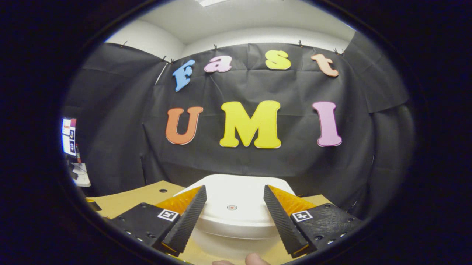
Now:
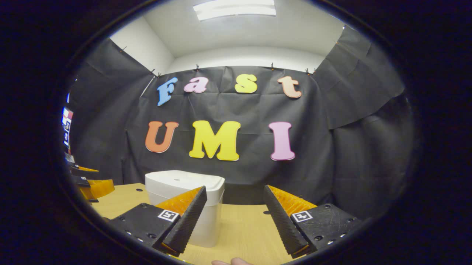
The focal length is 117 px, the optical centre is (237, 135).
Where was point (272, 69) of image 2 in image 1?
[301, 46]
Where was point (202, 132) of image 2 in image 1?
[234, 115]
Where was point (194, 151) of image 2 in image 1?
[226, 139]
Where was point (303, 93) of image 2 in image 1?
[340, 72]
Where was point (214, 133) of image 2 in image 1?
[249, 115]
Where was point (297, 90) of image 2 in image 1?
[333, 69]
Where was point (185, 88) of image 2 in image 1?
[205, 68]
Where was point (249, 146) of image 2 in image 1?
[291, 130]
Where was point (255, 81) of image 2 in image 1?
[287, 58]
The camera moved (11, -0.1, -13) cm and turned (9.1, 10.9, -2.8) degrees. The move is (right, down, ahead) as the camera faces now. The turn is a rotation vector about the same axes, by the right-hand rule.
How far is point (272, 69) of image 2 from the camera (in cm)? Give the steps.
In image 1: (301, 46)
Lens distortion: too large to triangulate
Estimated depth ~ 95.0 cm
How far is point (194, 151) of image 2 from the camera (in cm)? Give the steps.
In image 1: (226, 139)
Lens distortion: small
Without the rotation = (226, 139) rotated by (-9.1, -10.9, 2.8) degrees = (202, 157)
Disparity in x = 202 - 194 = 8 px, too small to triangulate
Estimated depth ~ 79.1 cm
